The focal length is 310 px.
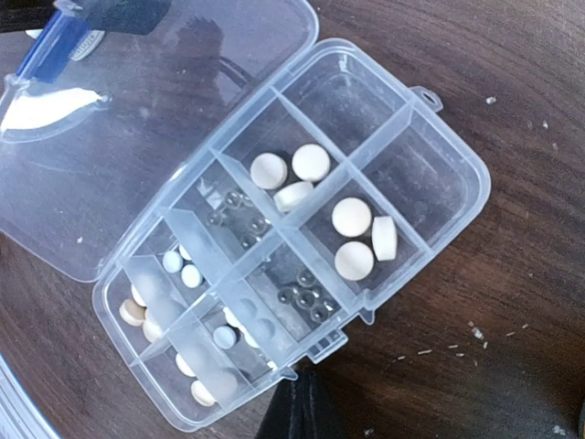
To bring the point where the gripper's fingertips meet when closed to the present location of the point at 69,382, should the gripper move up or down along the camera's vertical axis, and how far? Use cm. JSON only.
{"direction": "down", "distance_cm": 4.1}

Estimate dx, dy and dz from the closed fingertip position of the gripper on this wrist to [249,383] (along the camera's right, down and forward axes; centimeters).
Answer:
(-1.7, 0.1, 0.1)

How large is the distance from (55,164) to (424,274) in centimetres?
18.5

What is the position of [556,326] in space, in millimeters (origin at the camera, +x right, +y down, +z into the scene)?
(86, 36, 73)

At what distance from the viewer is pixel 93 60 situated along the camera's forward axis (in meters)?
0.133

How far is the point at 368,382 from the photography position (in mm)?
89

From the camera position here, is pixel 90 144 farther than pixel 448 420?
Yes

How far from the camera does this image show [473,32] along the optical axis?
85 mm

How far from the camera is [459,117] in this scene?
3.40 inches

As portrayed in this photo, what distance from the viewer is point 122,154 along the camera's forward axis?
0.119m

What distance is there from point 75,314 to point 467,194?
0.586 feet

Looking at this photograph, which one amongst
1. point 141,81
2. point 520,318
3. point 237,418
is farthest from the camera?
point 141,81

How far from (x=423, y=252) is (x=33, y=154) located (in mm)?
216

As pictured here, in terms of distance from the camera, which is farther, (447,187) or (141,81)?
(141,81)

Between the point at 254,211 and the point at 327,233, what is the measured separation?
0.024 meters

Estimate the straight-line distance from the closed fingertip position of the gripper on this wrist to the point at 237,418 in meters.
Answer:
0.034

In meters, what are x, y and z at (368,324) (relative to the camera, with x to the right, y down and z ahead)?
(0.022, 0.033, 0.090)

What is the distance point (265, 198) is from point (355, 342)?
0.053 m

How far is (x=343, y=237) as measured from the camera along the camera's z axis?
9.1cm

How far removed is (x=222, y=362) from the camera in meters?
0.095

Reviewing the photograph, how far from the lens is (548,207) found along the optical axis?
7.7cm

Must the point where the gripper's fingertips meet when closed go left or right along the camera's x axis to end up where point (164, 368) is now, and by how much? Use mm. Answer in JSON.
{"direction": "left", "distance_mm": 52}

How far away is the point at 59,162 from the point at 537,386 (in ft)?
0.779

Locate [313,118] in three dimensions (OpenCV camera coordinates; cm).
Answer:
(0.5, -3.2, 9.6)

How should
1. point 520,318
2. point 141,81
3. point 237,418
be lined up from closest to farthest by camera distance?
point 520,318
point 237,418
point 141,81

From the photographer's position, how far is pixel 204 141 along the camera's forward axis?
108 millimetres

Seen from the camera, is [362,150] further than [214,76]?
No
